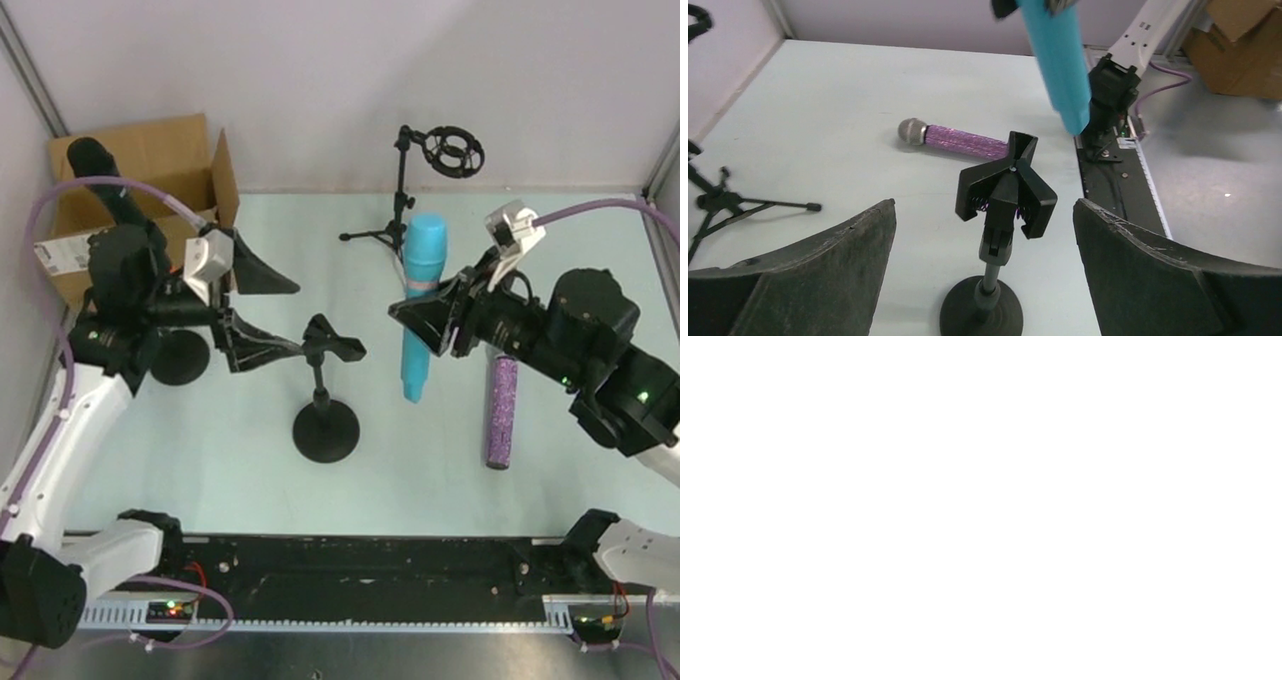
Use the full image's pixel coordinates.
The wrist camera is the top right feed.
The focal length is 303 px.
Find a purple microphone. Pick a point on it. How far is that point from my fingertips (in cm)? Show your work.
Where the fingertips would meet: pixel (983, 207), depth ≈ 14.9 cm
Purple microphone: pixel (968, 140), depth ≈ 54.4 cm
Ahead = object depth - fingertip depth = 54.4 - 14.9 = 39.5 cm
Right of the fingertips ≈ -3.2 cm
Down from the fingertips ≈ -7.0 cm
Total distance = sqrt(ahead^2 + right^2 + down^2) = sqrt(39.5^2 + (-3.2)^2 + (-7.0)^2) = 40.2 cm
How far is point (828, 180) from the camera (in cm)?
51.7
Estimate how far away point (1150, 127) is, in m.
0.637
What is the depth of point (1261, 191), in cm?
55.1
